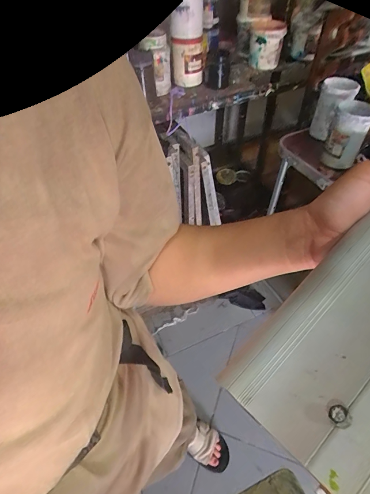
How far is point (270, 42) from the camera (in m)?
1.09
